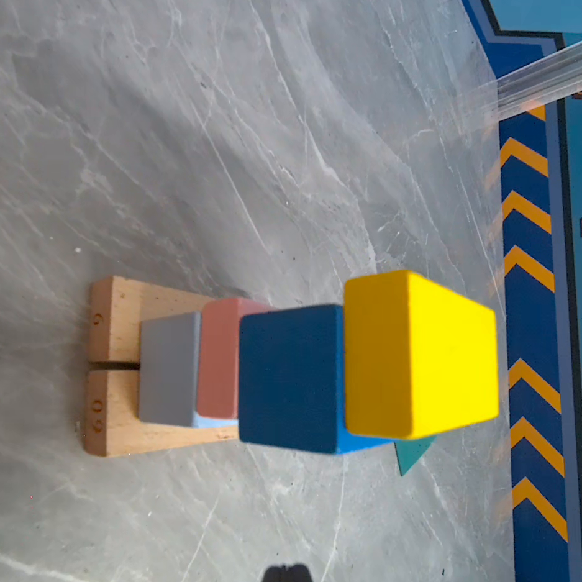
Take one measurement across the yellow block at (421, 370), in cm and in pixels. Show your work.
True size ≈ 2.9 cm
Edges: (420, 276), (422, 437)
Apparent size = sqrt((422 - 420)^2 + (437 - 276)^2) = 161 px
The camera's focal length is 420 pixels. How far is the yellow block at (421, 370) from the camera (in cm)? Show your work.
Distance = focal length * true size / apparent size = 420 * 2.9 / 161 = 7.6 cm
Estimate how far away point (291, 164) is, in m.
0.222
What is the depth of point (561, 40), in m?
0.585
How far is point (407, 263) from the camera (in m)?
0.331
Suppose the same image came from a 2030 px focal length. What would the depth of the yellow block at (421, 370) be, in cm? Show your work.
Distance = focal length * true size / apparent size = 2030 * 2.9 / 161 = 36.6 cm
